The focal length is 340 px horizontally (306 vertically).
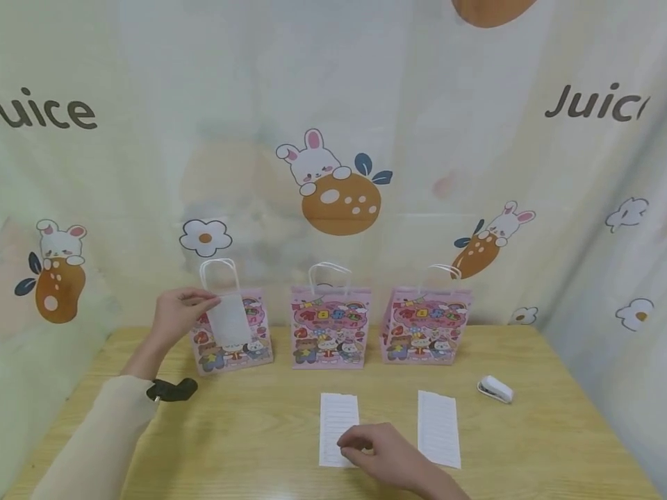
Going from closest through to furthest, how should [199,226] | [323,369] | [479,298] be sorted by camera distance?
[199,226] < [323,369] < [479,298]

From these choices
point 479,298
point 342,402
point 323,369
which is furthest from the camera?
point 479,298

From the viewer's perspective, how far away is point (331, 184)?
1.809ft

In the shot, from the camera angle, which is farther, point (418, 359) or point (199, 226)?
point (418, 359)

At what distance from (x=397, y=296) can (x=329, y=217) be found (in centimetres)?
20.7

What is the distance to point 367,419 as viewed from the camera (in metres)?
0.63

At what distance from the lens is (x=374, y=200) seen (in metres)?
0.57

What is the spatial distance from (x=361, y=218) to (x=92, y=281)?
0.56 m

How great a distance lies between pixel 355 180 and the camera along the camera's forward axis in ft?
1.80

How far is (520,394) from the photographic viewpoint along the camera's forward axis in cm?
68.1

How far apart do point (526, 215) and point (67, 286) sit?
0.90 meters

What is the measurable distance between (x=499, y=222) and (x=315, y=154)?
16.25 inches

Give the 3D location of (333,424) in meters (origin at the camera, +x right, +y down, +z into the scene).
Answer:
(0.001, 0.350, 0.615)

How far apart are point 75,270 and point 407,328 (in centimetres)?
65.7

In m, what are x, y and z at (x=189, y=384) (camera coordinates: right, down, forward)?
(-0.216, 0.225, 0.507)

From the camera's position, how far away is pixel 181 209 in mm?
567

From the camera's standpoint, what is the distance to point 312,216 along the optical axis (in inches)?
23.22

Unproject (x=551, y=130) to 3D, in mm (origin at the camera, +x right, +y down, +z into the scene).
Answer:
(366, -223, 583)

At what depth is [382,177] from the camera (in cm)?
54.7

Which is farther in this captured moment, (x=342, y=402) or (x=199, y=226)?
(x=342, y=402)

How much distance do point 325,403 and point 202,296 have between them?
323mm

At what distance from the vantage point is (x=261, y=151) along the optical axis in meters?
0.52

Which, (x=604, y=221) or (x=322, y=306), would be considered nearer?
(x=322, y=306)
